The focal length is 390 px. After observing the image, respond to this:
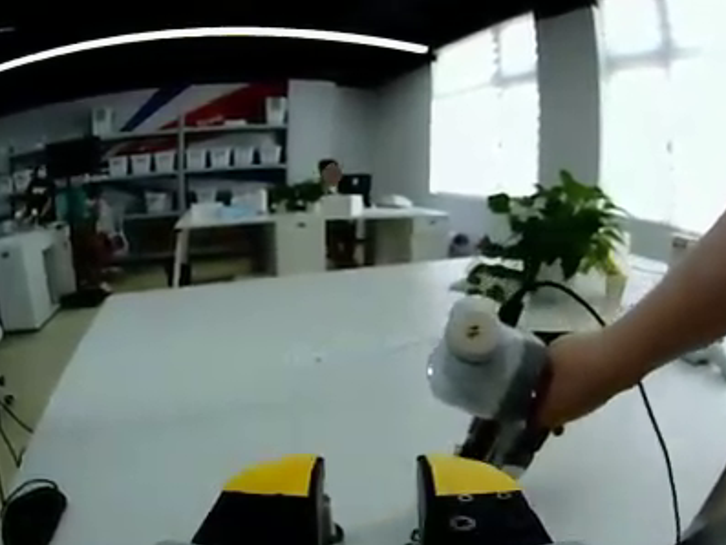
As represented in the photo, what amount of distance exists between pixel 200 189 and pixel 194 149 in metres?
0.580

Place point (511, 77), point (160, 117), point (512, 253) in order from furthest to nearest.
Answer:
point (160, 117) > point (511, 77) > point (512, 253)

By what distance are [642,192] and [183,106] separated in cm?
556.3

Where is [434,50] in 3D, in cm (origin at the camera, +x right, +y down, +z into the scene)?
(83.9, -264.4, 400.8)

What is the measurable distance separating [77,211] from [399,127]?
13.356ft

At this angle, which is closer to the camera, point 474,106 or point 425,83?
point 474,106

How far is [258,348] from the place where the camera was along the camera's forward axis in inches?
27.80

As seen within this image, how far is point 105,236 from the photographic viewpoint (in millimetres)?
3562

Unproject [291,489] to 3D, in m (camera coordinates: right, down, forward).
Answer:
(-0.018, 0.056, 0.087)

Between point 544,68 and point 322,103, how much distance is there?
3.734 m

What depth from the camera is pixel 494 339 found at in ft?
0.765

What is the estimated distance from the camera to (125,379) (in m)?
0.555

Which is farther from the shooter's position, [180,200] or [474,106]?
[180,200]

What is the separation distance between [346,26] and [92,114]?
371.6 cm

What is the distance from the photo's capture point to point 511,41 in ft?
9.568

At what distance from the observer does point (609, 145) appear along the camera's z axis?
217.9cm

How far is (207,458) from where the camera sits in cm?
39.9

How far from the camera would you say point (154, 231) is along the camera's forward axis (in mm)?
4787

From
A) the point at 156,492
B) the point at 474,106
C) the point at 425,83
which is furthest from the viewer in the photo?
the point at 425,83

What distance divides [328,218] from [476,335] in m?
3.126

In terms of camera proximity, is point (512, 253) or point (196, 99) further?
point (196, 99)

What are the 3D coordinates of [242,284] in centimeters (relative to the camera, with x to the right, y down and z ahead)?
(-36.9, 3.5, 114.8)

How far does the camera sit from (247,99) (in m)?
5.158
